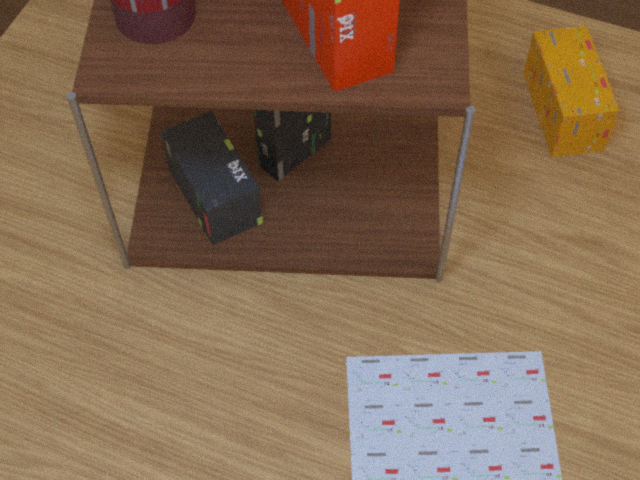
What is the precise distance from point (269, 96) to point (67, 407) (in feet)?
1.334

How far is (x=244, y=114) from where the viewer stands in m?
1.251

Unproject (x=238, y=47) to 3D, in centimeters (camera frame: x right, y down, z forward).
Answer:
(-7.5, -17.7, 92.6)

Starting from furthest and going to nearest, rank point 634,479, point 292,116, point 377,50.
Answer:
1. point 292,116
2. point 634,479
3. point 377,50

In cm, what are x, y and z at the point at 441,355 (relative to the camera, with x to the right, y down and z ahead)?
(13.1, 12.4, 108.4)

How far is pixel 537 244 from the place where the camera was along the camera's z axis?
1.159 meters

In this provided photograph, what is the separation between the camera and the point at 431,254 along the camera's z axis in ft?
3.742

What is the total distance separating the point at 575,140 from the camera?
1.202 metres

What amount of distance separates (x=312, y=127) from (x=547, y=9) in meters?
0.406

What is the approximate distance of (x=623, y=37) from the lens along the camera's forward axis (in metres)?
1.330

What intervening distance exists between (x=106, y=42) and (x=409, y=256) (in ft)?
1.363

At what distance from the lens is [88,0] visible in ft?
4.504

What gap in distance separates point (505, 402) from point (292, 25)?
17.52 inches

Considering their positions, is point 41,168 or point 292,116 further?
point 41,168

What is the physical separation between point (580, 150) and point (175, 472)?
0.609 m

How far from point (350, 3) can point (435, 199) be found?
0.410 meters

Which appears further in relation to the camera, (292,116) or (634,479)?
(292,116)

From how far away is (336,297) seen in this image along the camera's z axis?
44.23 inches

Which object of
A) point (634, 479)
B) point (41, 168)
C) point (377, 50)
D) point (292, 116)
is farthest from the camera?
point (41, 168)

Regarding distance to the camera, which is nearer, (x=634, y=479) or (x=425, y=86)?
(x=425, y=86)

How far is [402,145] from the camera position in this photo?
1.223 m

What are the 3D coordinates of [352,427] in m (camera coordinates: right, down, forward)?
(0.034, 0.193, 1.041)

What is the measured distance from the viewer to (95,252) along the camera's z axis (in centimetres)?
115.7
